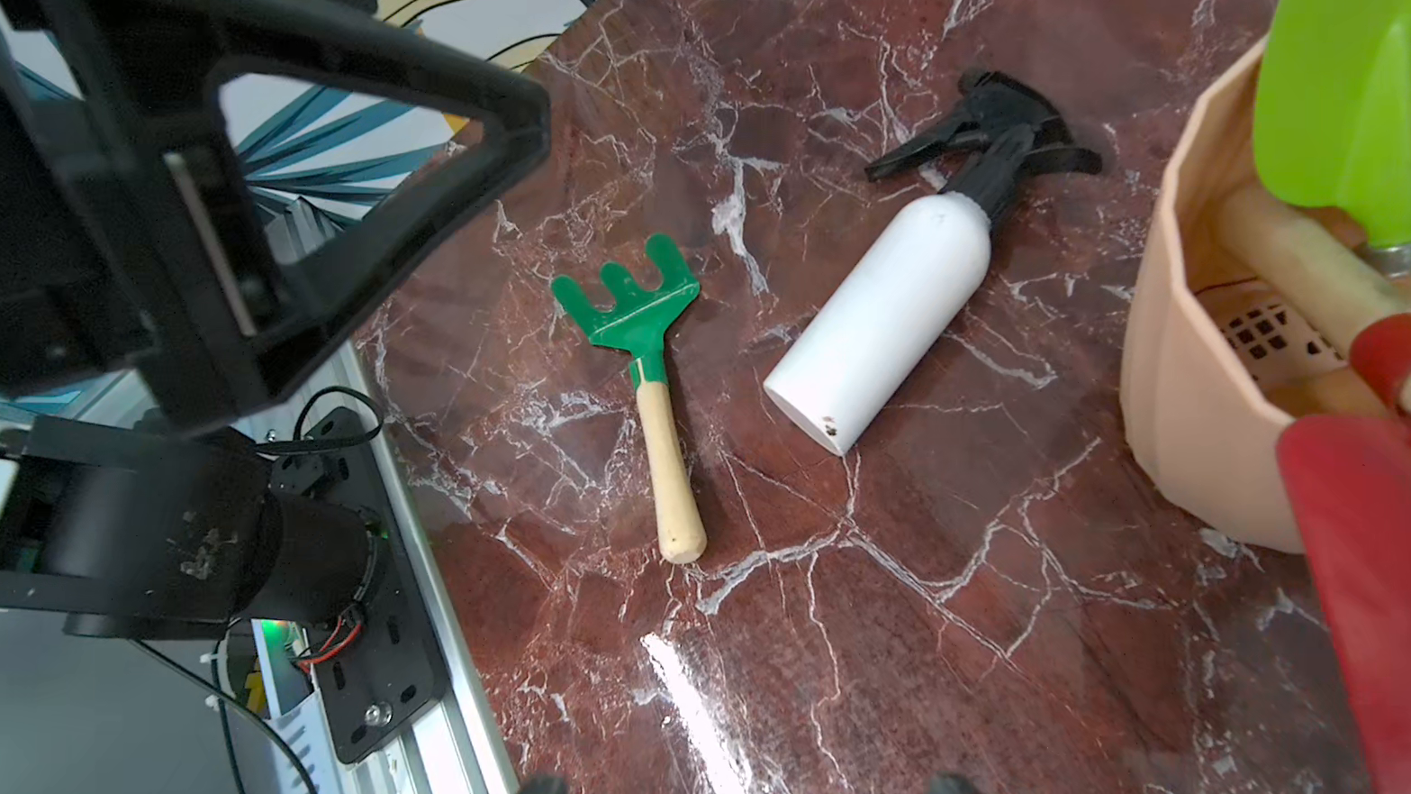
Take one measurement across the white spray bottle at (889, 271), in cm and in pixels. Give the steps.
Real span ≈ 17.9 cm
Endpoints: (773, 401), (1044, 100)
Span in pixels = √((1044 - 773)² + (401 - 100)²) = 405 px
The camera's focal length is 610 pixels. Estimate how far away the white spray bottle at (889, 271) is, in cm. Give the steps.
Depth = focal length × real span / span in pixels = 610 × 17.9 / 405 = 27.0 cm
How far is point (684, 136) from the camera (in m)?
0.380
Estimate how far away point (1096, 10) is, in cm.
31.1
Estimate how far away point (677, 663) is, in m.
0.292
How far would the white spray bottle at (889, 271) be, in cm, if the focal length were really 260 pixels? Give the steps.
Depth = focal length × real span / span in pixels = 260 × 17.9 / 405 = 11.5 cm
